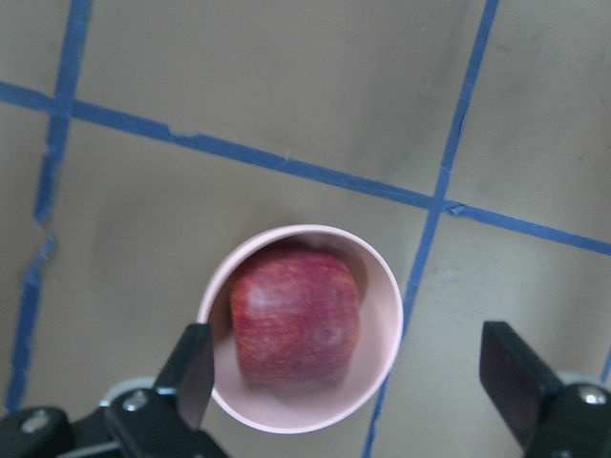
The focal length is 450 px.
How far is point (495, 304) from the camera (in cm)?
36.0
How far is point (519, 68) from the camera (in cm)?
32.3
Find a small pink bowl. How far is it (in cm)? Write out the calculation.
Location: (304, 407)
Opposite edges: (283, 227), (322, 428)
Span in the image = sqrt((322 - 283)**2 + (428 - 227)**2) = 205 px
Physical span ~ 11.8 cm
Distance from the camera = focal length * physical span / span in the image = 450 * 11.8 / 205 = 25.9 cm
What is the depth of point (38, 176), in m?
0.238
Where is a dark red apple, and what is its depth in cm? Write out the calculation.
Location: (293, 300)
Opposite edges: (289, 247), (301, 381)
Span in the image = sqrt((301 - 289)**2 + (381 - 247)**2) = 135 px
Physical span ~ 7.4 cm
Distance from the camera = focal length * physical span / span in the image = 450 * 7.4 / 135 = 24.7 cm
